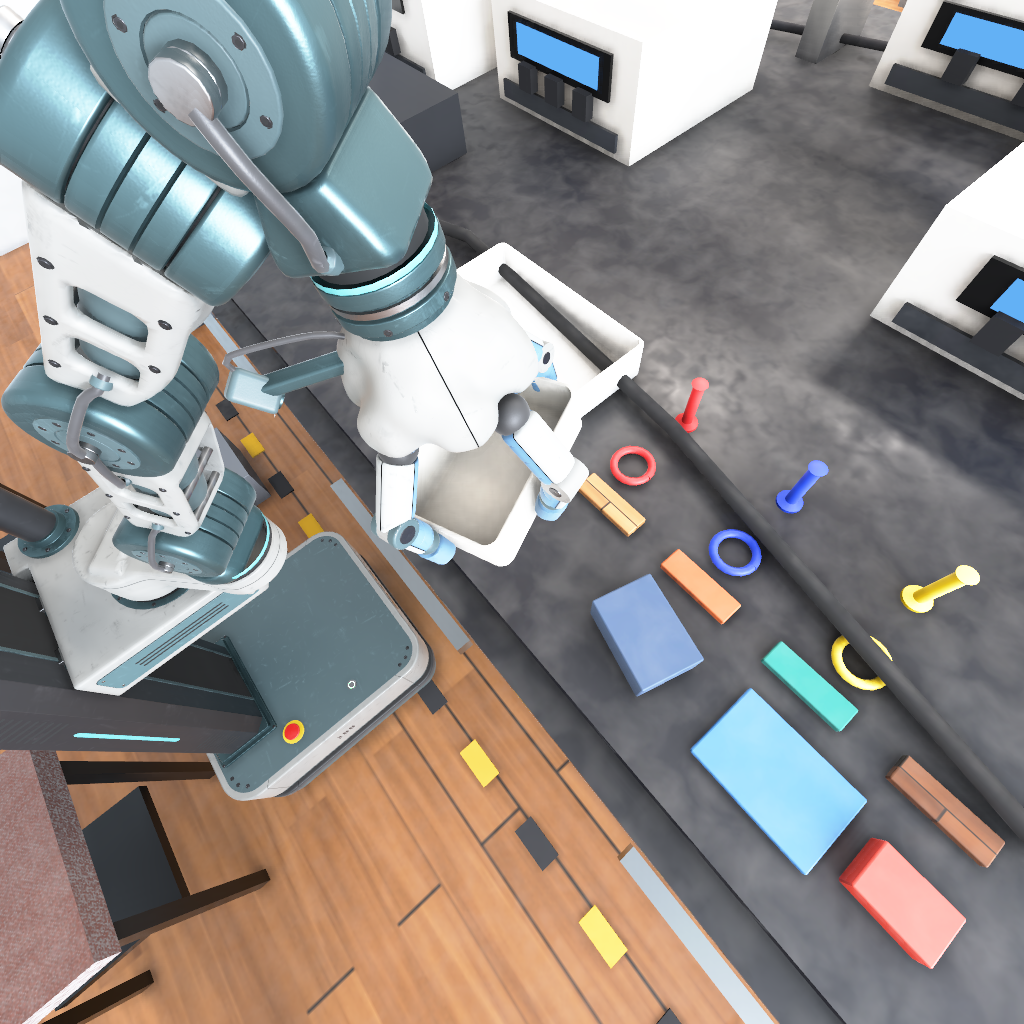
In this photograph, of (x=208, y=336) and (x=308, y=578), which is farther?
(x=208, y=336)

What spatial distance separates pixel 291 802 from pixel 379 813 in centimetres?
23.2

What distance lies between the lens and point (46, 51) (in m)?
0.146

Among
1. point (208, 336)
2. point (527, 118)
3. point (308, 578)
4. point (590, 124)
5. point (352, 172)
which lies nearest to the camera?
point (352, 172)

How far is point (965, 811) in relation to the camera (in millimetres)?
447

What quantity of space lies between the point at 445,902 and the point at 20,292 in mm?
3073

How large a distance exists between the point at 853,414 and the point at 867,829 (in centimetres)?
47.4

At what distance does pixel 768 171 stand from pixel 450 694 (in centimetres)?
134.2

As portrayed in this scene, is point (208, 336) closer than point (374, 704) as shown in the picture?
No

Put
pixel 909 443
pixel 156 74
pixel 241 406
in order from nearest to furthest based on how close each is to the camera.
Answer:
pixel 156 74, pixel 909 443, pixel 241 406

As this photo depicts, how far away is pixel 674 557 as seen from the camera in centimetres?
57.6

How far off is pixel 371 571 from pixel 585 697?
941 millimetres

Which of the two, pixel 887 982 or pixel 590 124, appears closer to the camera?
pixel 887 982

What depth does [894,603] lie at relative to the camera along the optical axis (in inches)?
21.32

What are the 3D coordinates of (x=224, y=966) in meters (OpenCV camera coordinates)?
(-0.649, 1.026, 1.133)

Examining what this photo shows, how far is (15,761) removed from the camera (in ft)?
2.752

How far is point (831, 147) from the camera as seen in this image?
0.906 m

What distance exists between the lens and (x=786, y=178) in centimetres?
87.7

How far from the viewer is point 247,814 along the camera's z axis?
1267 mm

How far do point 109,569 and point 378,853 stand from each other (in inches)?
37.41

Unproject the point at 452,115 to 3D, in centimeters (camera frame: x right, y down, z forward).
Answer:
(-11.0, -73.5, 93.1)

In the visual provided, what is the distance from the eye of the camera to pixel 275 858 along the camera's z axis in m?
1.219

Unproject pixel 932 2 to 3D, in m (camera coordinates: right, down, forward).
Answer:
(0.713, -0.864, 0.851)
